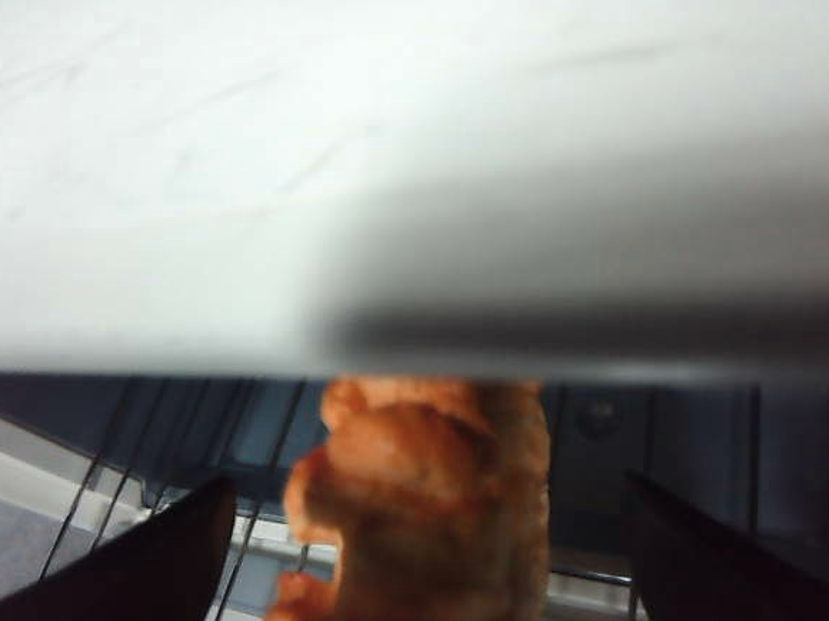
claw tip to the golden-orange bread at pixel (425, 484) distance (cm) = 2.9
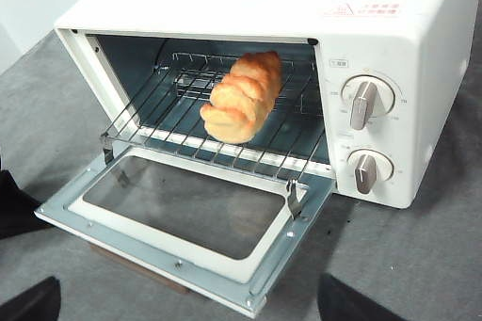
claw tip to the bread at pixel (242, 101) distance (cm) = 30.2
